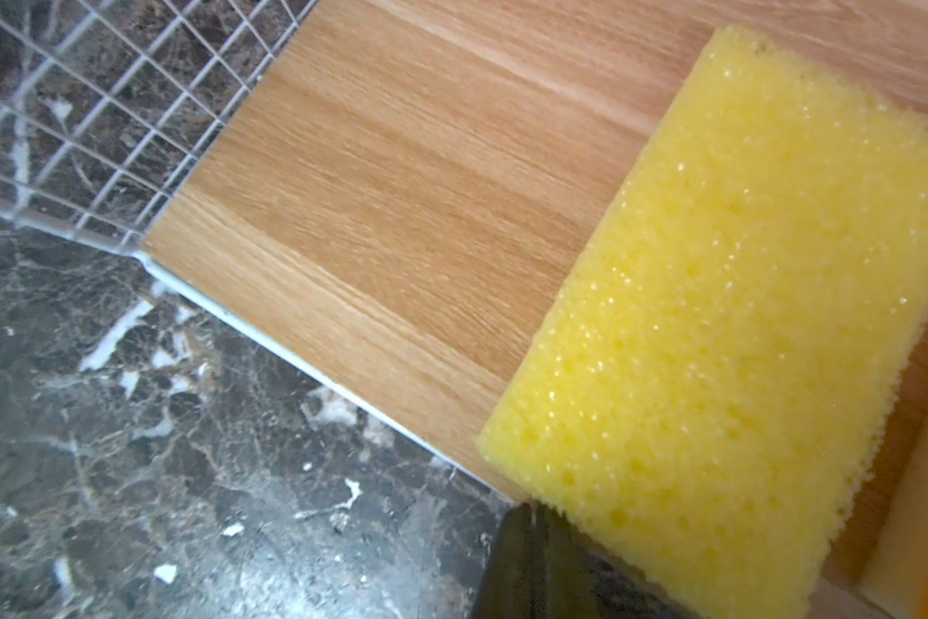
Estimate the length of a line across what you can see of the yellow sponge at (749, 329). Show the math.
Actual size ≈ 11.6 cm
Edge pixels: (624, 559), (876, 97)
Size in the image = sqrt((876 - 624)^2 + (559 - 97)^2) = 526 px
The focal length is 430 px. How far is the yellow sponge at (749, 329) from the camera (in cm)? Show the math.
Depth = focal length * actual size / size in the image = 430 * 11.6 / 526 = 9.5 cm
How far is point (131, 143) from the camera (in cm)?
11.5
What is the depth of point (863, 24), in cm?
13.1
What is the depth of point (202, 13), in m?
0.117
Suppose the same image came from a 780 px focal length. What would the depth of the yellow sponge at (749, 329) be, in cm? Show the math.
Depth = focal length * actual size / size in the image = 780 * 11.6 / 526 = 17.2 cm
